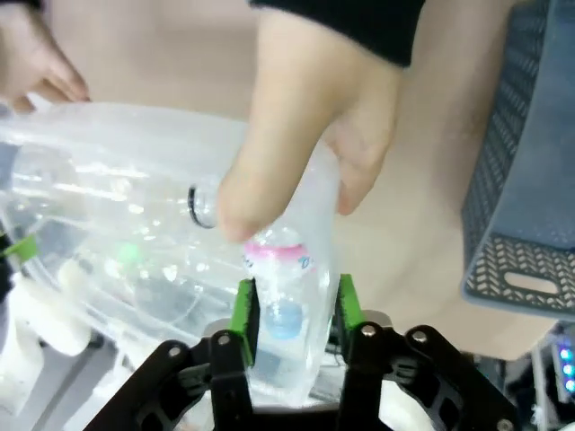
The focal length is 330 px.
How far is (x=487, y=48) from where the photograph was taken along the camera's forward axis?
25.0 cm

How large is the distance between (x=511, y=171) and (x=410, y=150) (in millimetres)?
151

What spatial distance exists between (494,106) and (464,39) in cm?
7.7

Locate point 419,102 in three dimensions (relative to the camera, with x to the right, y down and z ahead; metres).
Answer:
(0.140, -0.128, 0.314)

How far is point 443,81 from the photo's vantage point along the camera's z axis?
29.0 centimetres

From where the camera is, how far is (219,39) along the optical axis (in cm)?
33.4

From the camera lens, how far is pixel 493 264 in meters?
0.327

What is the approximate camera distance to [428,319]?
19.69 inches

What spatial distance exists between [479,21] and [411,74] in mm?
95

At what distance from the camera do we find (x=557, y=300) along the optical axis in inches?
10.92

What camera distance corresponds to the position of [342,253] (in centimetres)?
47.5

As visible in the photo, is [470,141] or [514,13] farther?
[470,141]

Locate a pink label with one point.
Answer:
(279, 260)

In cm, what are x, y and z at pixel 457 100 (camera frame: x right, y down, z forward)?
(18.0, -12.9, 29.6)

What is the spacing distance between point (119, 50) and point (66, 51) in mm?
136

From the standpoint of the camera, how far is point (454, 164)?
0.341m

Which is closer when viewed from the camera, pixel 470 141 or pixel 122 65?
pixel 470 141

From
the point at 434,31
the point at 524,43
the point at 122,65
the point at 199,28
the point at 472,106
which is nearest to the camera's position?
the point at 524,43
